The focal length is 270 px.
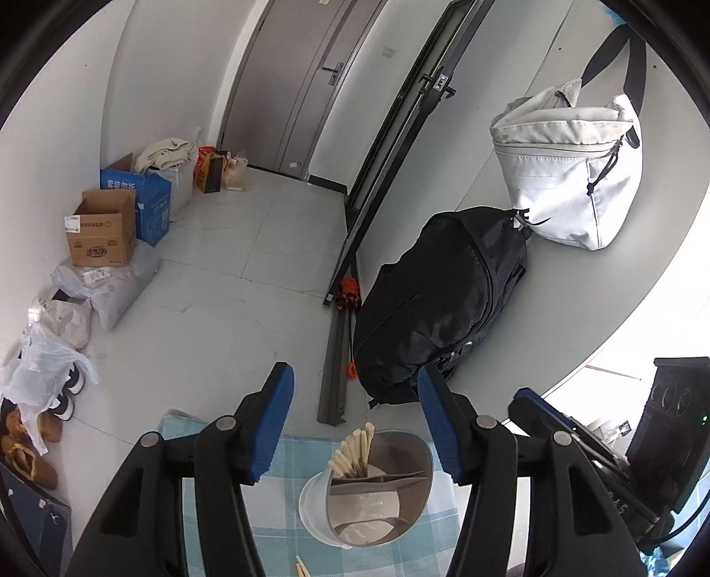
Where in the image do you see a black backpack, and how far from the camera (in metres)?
[439,302], 0.434 metres

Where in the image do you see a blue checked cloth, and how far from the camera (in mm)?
[284, 502], 274 mm

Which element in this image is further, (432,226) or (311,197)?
(311,197)

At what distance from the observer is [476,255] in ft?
1.305

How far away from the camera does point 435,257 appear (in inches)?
18.58

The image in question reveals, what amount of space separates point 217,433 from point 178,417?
0.315 m

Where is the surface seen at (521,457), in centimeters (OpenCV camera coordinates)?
(5.5, 5.1, 6.7)

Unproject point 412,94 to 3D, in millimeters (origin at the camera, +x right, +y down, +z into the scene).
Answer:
(387, -1389, 1403)

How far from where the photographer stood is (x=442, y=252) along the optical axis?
0.458 m

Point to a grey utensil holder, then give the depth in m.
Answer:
[391, 484], 0.225 m

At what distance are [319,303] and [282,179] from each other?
54.88 inches

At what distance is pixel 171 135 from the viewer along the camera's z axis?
1.140 m

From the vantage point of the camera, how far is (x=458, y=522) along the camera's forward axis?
0.313 meters

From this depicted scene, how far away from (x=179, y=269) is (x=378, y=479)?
3.691ft

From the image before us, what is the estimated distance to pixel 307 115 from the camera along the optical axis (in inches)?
70.87

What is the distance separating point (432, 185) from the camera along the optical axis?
0.841 m

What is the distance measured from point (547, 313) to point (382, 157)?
163.8cm

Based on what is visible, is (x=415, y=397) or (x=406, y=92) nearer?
(x=415, y=397)

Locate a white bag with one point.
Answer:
(573, 164)

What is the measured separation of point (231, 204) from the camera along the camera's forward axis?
1483 mm

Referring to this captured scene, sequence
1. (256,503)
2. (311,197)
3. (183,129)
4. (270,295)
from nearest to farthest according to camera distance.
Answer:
(256,503) → (270,295) → (183,129) → (311,197)
